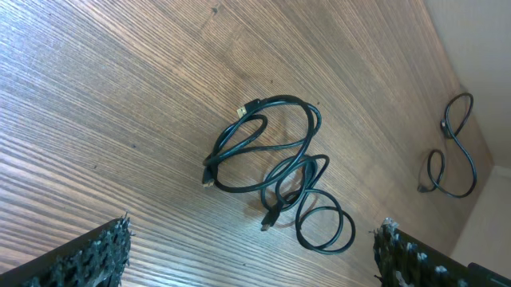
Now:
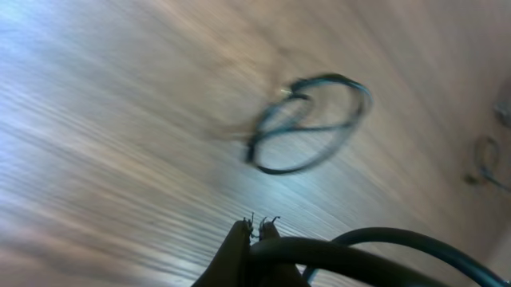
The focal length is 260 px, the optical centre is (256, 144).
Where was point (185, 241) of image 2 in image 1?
[143, 265]
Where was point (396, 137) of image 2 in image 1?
[352, 151]
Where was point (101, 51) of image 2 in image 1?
[47, 73]
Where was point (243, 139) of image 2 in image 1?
[202, 158]
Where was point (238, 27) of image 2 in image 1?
[193, 50]
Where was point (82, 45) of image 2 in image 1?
[26, 67]
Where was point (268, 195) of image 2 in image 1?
[229, 213]
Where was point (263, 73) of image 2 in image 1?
[220, 94]
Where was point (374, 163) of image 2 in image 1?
[332, 177]
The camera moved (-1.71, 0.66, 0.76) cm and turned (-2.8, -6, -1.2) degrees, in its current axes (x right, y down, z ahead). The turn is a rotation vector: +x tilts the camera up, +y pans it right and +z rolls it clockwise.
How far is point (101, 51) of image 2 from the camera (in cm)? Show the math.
Match in image 1: (47, 73)
Lens distortion: small
With the camera's turn undone = (47, 73) rotated by (2.8, 6, 1.2) degrees = (87, 61)
Parallax in x = 87 − 101 = -14 px
Pixels from centre = 87 − 256 = -169 px
Depth = (focal length × move right − pixels from centre × move ahead) ÷ parallax = (260 × (-1.71) − (-169) × 0.76) ÷ (-14) = (-444.6 − (-128.44)) ÷ (-14) = -316.16 ÷ (-14) = 22.6 cm
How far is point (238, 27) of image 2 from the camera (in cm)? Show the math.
Match in image 1: (193, 50)
Lens distortion: small
With the camera's turn undone = (193, 50) rotated by (2.8, 6, 1.2) degrees = (222, 36)
Parallax in x = 222 − 238 = -16 px
Pixels from centre = 222 − 256 = -34 px
Depth = (focal length × move right − pixels from centre × move ahead) ÷ parallax = (260 × (-1.71) − (-34) × 0.76) ÷ (-16) = (-444.6 − (-25.84)) ÷ (-16) = -418.76 ÷ (-16) = 26.2 cm
